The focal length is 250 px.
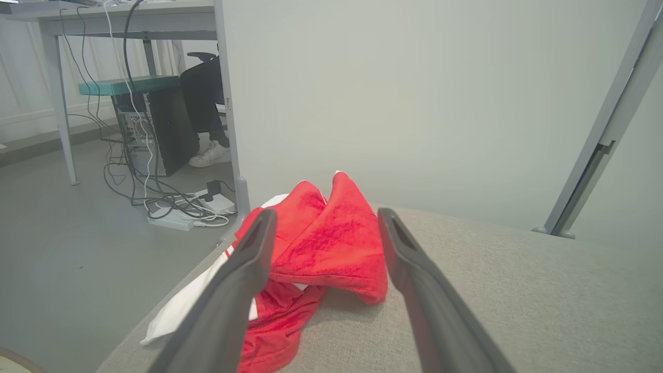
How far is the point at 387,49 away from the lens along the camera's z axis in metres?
0.621

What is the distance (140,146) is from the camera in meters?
1.370

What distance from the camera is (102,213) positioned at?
3.762ft

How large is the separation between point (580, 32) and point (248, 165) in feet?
3.059

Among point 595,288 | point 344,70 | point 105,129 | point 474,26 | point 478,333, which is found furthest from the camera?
point 105,129

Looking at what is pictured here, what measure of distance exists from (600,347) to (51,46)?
6.125ft

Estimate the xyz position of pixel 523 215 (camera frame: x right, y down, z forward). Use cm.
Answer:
(54.5, 4.9, 71.0)

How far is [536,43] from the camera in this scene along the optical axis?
0.537 meters

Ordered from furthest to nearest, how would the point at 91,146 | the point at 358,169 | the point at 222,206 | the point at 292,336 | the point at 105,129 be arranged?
the point at 105,129 > the point at 91,146 > the point at 222,206 > the point at 358,169 > the point at 292,336

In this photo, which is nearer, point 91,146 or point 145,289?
point 145,289

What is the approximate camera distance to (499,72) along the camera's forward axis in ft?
1.902

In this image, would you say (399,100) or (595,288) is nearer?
(595,288)

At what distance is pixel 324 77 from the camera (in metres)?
0.689

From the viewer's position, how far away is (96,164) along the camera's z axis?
1.628 m

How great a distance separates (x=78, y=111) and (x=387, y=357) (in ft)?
9.128

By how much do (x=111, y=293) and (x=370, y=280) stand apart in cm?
91.6

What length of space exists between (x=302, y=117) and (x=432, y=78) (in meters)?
0.364

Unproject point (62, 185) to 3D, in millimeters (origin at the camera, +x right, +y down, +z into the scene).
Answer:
(-1505, -72, 1366)

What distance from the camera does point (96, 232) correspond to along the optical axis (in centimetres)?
102.7

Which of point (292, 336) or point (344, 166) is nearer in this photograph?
point (292, 336)

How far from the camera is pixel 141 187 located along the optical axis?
4.516 feet

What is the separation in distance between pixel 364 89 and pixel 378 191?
0.991ft

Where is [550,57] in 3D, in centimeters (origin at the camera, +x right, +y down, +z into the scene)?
(48.7, -31.3, 54.0)
